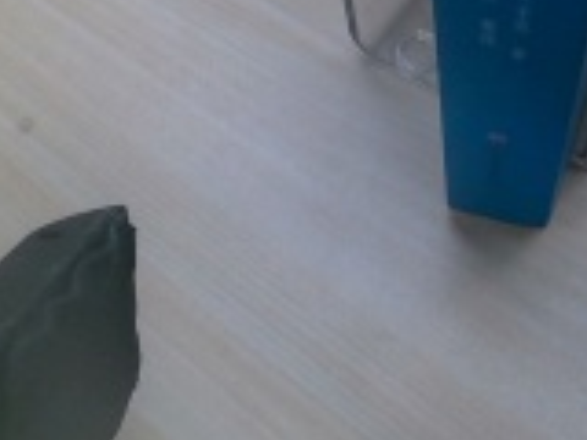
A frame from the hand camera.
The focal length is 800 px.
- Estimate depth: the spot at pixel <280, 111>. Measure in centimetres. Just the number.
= 25
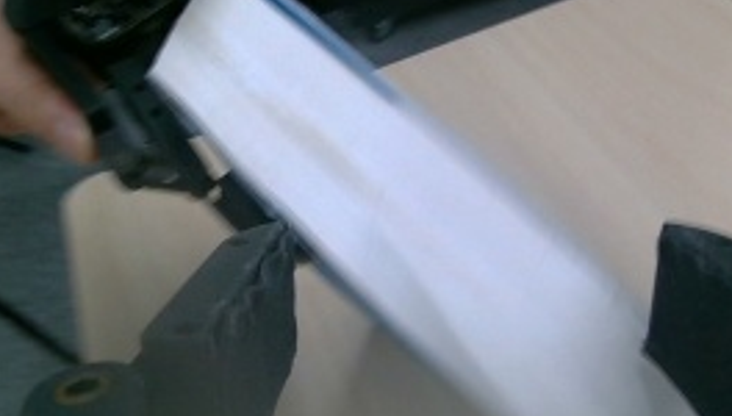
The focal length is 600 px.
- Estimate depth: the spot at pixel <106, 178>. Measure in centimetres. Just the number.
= 50
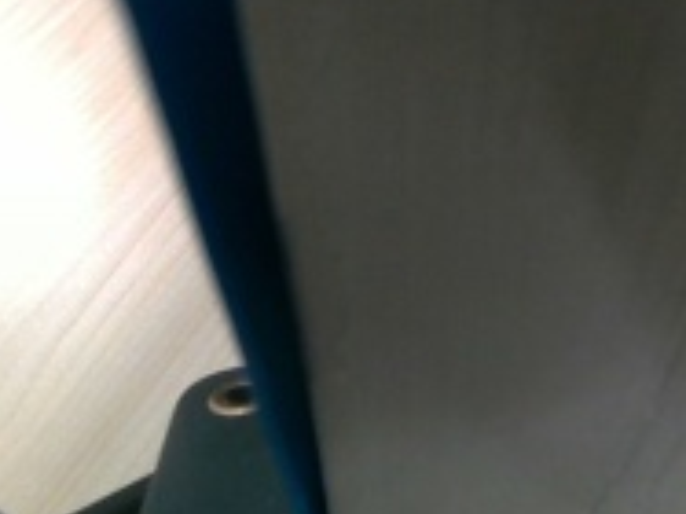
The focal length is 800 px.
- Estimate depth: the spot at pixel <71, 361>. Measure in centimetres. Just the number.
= 32
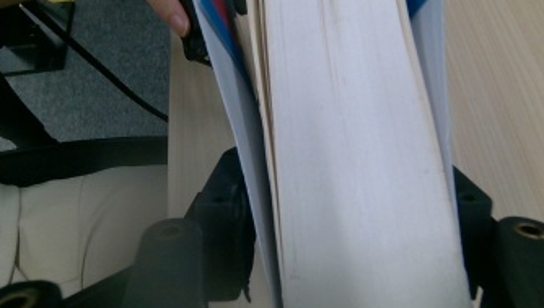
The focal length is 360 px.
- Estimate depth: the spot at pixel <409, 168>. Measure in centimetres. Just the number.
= 7
